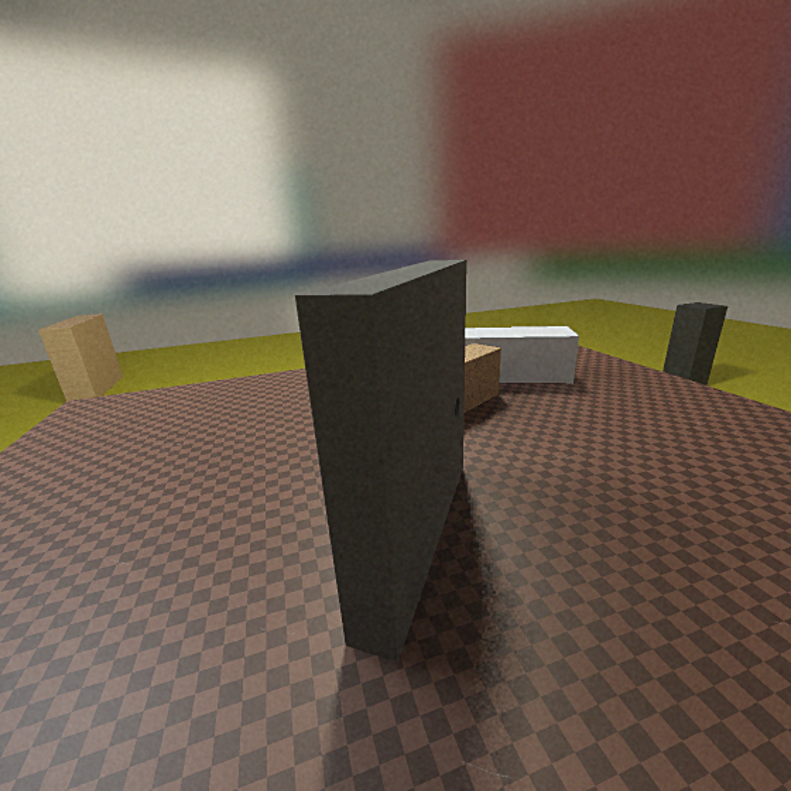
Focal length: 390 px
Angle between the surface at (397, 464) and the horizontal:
90°
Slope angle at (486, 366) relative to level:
90°
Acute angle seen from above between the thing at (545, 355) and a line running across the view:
8°
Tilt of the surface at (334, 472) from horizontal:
90°
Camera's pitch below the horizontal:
22°
